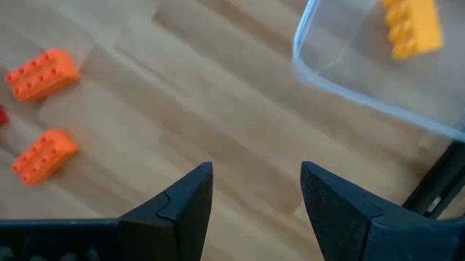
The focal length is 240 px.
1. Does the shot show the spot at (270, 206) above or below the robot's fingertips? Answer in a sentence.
In the shot, the spot at (270, 206) is below the robot's fingertips.
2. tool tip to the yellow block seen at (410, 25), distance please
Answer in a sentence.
From the fingertips, the distance to the yellow block seen at (410, 25) comes to 196 mm.
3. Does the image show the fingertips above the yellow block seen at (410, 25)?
No.
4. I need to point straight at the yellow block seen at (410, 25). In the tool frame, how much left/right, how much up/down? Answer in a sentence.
The in-plane displacement from the gripper axis to the yellow block seen at (410, 25) amounts to 137 mm to the right and 70 mm up.
